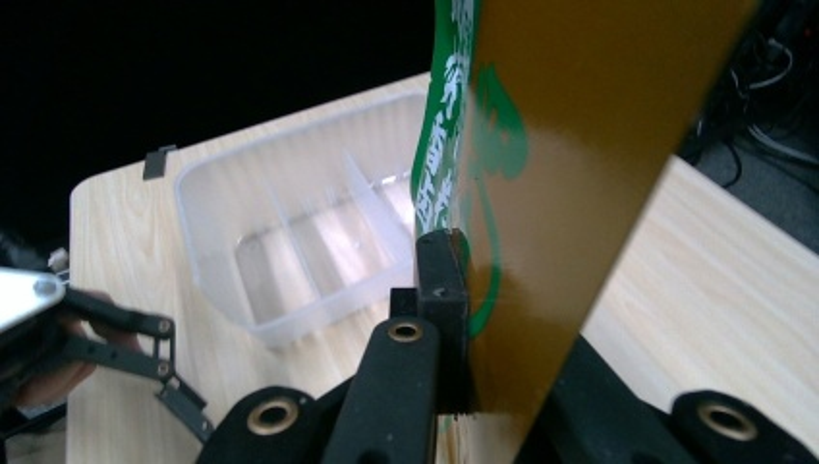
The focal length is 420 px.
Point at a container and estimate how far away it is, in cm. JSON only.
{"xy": [294, 205], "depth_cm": 40.6}
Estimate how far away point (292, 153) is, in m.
0.367
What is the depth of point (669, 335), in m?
0.328
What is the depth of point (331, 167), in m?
0.397
